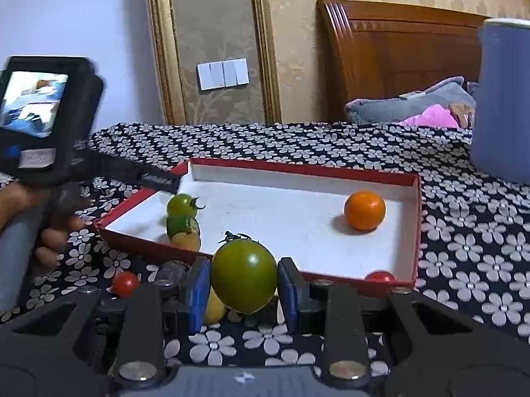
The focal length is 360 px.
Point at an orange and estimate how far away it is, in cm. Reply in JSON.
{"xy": [365, 210], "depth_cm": 33.6}
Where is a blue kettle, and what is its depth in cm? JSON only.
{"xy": [524, 102], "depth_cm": 36.7}
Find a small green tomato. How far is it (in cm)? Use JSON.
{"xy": [181, 205], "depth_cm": 37.3}
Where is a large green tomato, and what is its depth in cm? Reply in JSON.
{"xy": [244, 276], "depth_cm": 12.7}
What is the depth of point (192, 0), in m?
1.06
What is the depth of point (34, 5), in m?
0.92
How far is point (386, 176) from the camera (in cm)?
38.9
